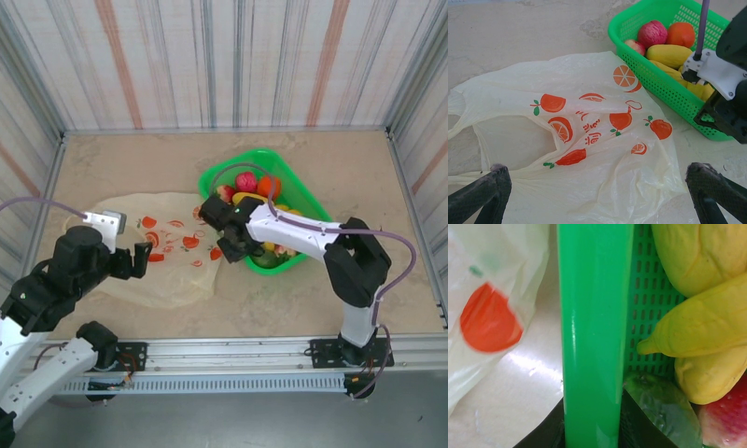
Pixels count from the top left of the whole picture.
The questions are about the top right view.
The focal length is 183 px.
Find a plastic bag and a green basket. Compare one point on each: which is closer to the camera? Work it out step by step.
Plastic bag: at (587, 154), depth ≈ 33.9 cm
Green basket: at (658, 88), depth ≈ 37.6 cm
Compare the depths: 33.9 < 37.6
Closer to the camera: plastic bag
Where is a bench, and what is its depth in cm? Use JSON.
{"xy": [518, 32], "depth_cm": 46.6}
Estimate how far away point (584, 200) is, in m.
0.306
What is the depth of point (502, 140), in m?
0.337
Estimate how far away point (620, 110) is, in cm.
33.3
